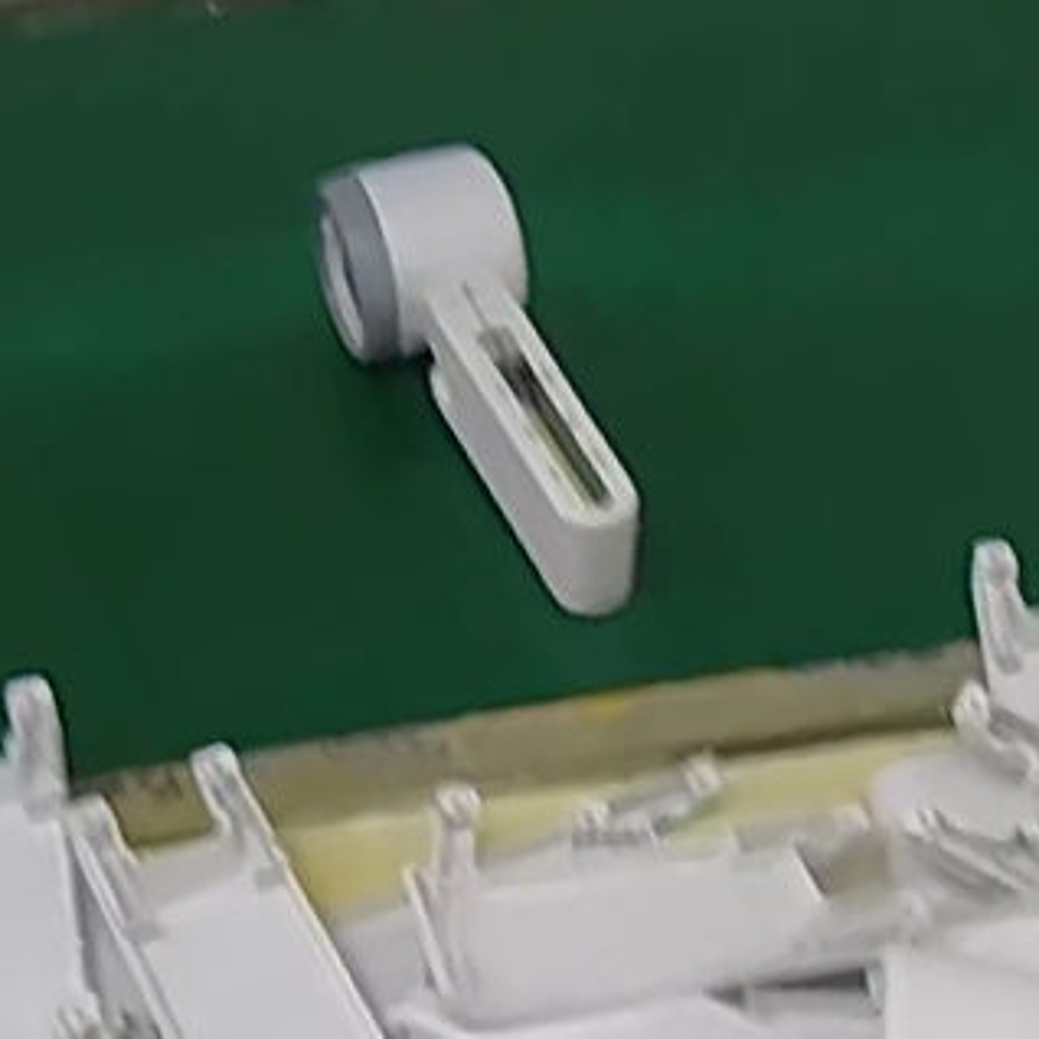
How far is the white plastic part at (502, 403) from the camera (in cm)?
52.8
